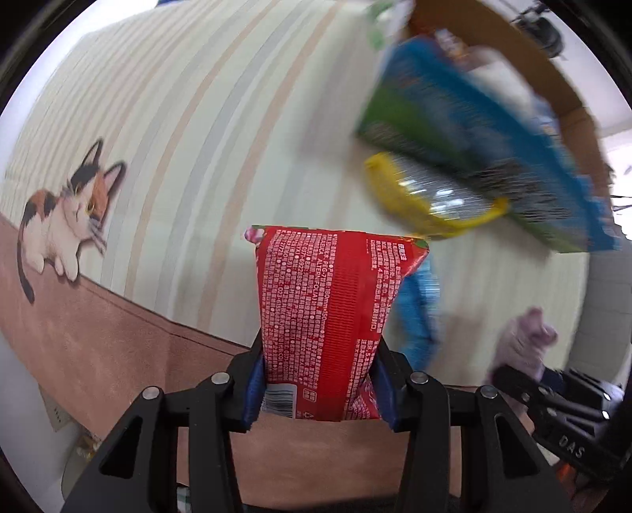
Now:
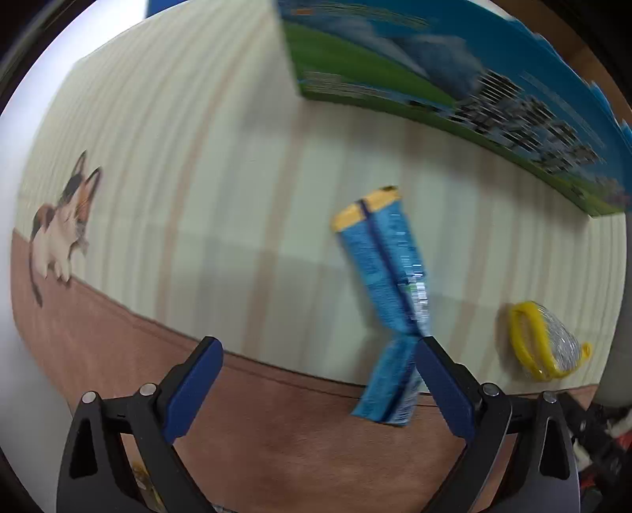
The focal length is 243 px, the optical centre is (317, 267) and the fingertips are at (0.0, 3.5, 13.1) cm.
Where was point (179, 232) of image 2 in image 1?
[230, 247]
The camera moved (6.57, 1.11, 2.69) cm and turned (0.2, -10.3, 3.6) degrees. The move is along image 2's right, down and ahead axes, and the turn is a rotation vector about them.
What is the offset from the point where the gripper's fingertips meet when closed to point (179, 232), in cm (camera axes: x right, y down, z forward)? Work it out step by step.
In image 1: (230, 247)
Lens distortion: too large to triangulate
Estimated depth ≈ 14.6 cm
Right of the camera ≈ -9.5 cm
Down from the camera ≈ -2.4 cm
Offset = (right, down, depth) - fingertips = (-9.5, -2.4, 14.6) - (0.0, 3.5, 13.1) = (-9.5, -5.9, 1.5) cm
Between the fingers? no
